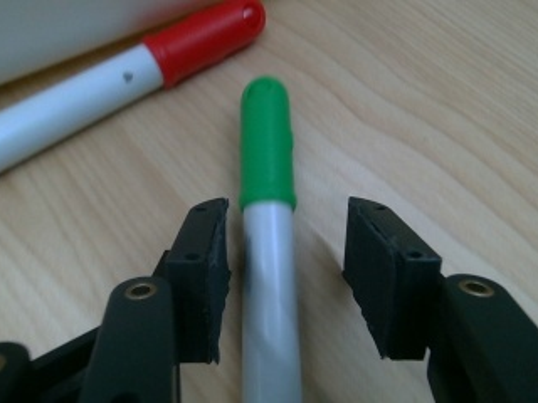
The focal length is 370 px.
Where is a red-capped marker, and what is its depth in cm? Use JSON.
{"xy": [94, 93], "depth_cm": 11.5}
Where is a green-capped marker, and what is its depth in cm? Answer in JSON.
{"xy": [266, 219], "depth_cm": 10.2}
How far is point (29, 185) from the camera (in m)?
0.115
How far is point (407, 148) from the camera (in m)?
0.131
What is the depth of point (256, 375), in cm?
8.9
